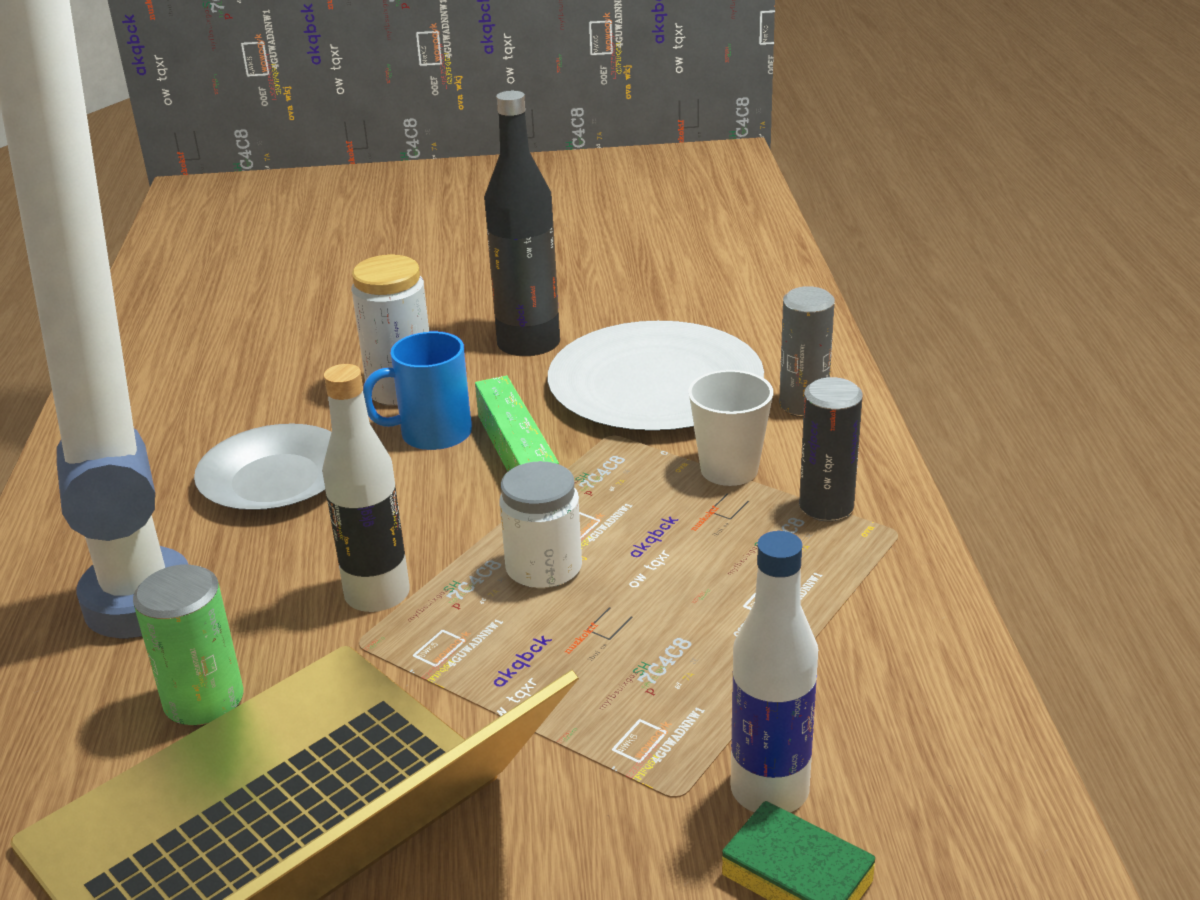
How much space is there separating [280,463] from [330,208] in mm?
675

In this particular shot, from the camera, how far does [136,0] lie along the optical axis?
2016 millimetres

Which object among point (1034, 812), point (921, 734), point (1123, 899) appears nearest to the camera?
point (1123, 899)

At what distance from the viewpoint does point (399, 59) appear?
2.09 m

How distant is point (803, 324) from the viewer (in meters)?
1.45

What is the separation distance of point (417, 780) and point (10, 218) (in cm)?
330.5

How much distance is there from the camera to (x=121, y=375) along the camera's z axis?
115.1 centimetres

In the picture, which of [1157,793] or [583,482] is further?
[1157,793]

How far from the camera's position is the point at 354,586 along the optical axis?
125.2 centimetres

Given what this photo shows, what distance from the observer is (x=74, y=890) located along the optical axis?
998mm

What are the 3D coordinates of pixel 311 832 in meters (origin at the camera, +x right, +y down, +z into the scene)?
(-0.212, 0.282, 1.034)

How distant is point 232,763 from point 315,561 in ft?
0.89

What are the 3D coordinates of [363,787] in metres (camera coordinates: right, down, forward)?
(-0.180, 0.257, 1.069)

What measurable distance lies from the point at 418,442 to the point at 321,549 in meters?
0.19

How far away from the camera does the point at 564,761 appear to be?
3.614 feet

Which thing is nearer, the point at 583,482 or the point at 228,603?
the point at 228,603

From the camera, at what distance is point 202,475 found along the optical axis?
56.21 inches
